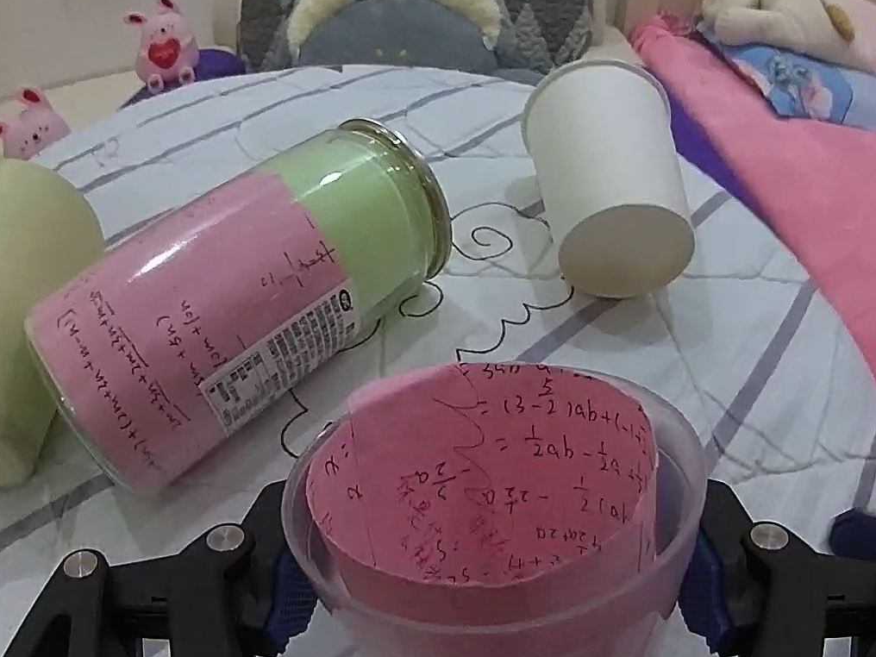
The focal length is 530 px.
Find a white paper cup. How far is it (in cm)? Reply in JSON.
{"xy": [597, 122], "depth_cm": 19.5}
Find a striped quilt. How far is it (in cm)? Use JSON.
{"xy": [741, 344], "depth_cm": 18.9}
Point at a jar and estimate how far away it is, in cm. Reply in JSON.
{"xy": [161, 352], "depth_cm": 11.0}
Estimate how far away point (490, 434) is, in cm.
9.9
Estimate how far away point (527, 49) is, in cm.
86.0
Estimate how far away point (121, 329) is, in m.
0.106
